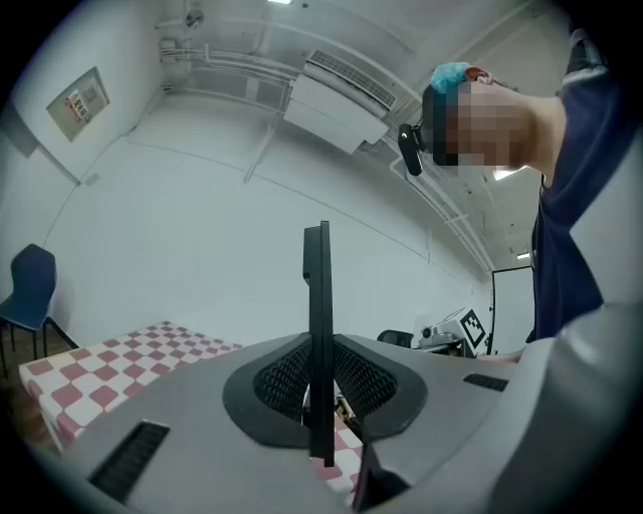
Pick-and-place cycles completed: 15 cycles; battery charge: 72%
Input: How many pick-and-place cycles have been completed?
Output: 15 pick-and-place cycles have been completed.
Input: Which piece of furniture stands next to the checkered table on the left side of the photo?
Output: A dark blue chair stands next to the checkered table.
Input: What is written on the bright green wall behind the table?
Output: The wall behind the table is white, not bright green, and no writing is plain to see on it.
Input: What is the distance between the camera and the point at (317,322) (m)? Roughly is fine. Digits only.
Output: 0.1
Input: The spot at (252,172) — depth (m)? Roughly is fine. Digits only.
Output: 1.2
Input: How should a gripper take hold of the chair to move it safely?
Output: Grip the top edge of its backrest firmly and move it slowly so that it doesn't tip over.
